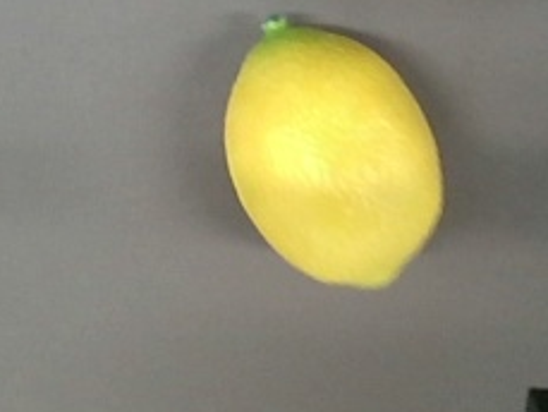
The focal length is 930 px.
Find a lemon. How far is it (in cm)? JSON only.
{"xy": [333, 156], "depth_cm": 28.8}
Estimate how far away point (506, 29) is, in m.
0.339
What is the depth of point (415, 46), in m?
0.339
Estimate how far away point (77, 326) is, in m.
0.360
